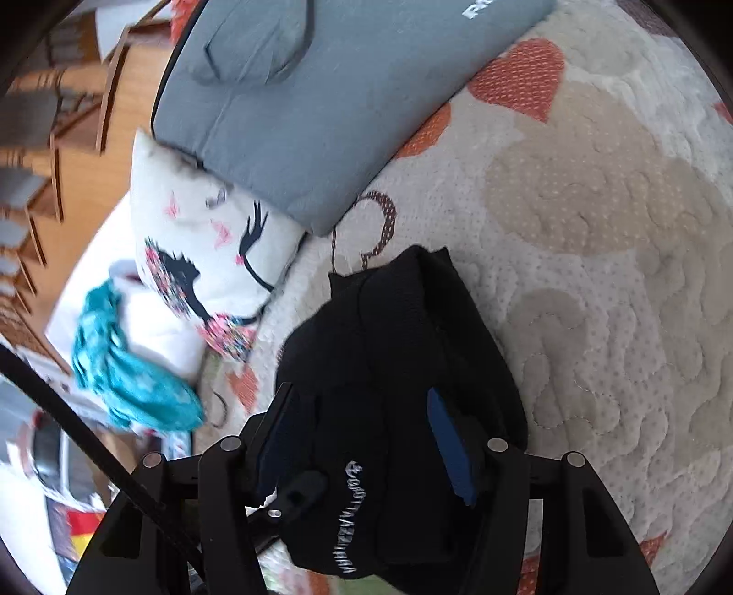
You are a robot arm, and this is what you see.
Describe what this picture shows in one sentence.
A gripper is positioned over a dark piece of fabric with light lettering on a patterned quilt, with a grey cushion-like item, a printed pillow and a teal cloth nearby.
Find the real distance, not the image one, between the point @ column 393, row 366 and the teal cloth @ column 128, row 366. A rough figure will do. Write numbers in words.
seven hundred eighteen millimetres
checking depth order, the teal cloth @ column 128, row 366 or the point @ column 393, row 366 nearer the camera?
the point @ column 393, row 366
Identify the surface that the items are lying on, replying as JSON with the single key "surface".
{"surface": "quilted bedspread with a heart pattern"}
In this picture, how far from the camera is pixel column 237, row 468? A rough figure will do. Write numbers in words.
sixty-eight millimetres
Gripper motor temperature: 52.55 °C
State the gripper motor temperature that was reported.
The gripper motor temperature is 52.55 °C.
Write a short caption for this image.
Gripper reaching for dark fabric
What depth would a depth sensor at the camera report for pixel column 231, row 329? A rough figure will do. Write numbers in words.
four hundred twenty-five millimetres
